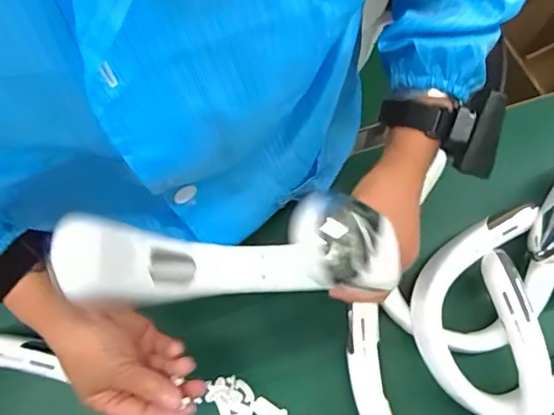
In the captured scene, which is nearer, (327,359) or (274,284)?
(274,284)

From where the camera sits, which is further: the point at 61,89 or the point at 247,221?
the point at 247,221

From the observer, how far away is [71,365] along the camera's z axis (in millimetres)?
416

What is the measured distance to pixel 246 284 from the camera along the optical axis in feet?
1.51

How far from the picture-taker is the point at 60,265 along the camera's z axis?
31.7cm

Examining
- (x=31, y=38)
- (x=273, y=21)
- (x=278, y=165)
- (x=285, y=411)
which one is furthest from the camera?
(x=285, y=411)

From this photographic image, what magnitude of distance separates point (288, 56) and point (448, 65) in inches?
6.96

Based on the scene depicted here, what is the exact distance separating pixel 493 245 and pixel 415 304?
3.98 inches

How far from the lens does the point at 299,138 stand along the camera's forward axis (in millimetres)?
436

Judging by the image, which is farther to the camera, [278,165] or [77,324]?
[278,165]

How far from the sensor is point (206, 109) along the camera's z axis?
0.953ft

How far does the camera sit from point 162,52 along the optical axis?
250 mm

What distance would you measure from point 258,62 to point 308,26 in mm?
32

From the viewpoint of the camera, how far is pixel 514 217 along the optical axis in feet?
1.72

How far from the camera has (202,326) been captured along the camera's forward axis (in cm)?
59.3

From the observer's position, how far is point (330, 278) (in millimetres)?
256

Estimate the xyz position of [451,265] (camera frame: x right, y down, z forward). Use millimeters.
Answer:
(175, 58, 500)

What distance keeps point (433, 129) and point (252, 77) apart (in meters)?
0.19

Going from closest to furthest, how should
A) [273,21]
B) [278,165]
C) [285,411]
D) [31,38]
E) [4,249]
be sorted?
1. [31,38]
2. [273,21]
3. [4,249]
4. [278,165]
5. [285,411]

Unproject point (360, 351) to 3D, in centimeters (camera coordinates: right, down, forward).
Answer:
(8.5, 14.6, 50.9)

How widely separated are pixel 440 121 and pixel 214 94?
21.1cm

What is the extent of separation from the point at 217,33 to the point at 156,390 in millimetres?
286

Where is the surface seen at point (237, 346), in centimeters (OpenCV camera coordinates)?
(-4.3, 15.7, 58.2)
